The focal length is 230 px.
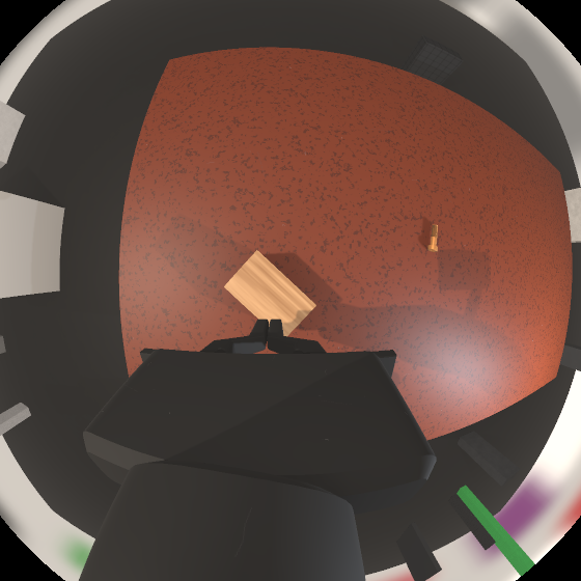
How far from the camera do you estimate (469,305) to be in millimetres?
244

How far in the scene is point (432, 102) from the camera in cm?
21.9

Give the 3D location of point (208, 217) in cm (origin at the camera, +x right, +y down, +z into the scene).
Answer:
(-8.5, -7.6, 21.8)

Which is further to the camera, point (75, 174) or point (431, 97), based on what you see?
point (75, 174)

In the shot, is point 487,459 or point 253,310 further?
point 487,459

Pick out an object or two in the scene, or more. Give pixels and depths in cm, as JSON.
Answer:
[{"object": "block", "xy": [269, 293], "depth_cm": 18.4}, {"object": "bolt", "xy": [433, 239], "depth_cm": 22.5}]

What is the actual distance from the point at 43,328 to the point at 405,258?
1.91 metres

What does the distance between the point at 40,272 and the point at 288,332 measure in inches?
56.87

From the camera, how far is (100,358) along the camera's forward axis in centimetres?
90.7

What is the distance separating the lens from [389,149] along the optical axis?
22.3 cm

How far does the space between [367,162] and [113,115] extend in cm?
159.1

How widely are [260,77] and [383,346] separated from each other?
0.37 meters

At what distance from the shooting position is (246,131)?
212 millimetres

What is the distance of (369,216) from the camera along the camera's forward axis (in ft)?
0.75

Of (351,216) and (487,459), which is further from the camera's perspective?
(487,459)

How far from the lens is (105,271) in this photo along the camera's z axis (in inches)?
34.58

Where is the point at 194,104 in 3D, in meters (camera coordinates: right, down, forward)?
(-0.121, -0.236, 0.204)

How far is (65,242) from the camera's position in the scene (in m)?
0.84
